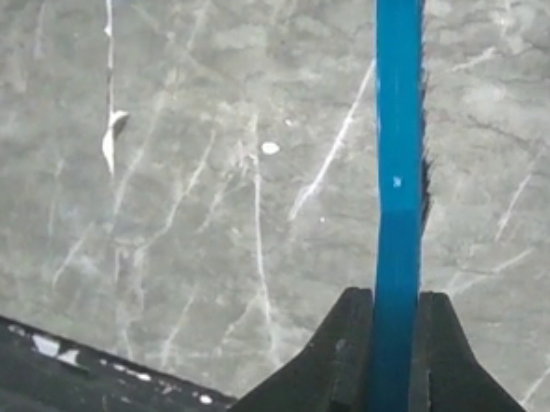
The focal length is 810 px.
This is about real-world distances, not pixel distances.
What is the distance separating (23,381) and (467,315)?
0.273 meters

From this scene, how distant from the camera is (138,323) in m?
0.431

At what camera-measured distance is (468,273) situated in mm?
328

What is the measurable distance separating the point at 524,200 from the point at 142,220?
0.189 m

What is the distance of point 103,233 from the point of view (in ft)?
1.390

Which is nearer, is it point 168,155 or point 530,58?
point 530,58

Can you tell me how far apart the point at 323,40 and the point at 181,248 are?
12.9 cm

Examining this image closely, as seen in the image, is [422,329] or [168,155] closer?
[422,329]

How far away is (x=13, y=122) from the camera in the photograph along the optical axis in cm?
43.0

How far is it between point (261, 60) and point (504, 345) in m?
0.158

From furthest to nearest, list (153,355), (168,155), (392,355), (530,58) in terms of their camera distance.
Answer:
(153,355), (168,155), (530,58), (392,355)

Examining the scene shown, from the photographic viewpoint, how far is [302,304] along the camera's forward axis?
0.376 m

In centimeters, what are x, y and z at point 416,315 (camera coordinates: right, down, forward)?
(2.2, 1.7, 12.1)

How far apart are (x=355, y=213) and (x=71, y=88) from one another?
152 mm

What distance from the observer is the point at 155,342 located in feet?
1.409

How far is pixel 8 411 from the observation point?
504mm

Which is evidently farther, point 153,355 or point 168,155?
point 153,355

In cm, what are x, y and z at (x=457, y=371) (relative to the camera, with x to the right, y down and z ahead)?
(2.3, 2.0, 9.8)

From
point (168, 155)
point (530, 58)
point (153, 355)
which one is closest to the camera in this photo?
point (530, 58)

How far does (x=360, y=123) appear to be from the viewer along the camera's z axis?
33.3cm

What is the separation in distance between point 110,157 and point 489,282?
0.191 m

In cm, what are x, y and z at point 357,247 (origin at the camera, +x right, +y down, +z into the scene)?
(3.7, 1.8, 35.2)

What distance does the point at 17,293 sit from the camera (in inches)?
18.48
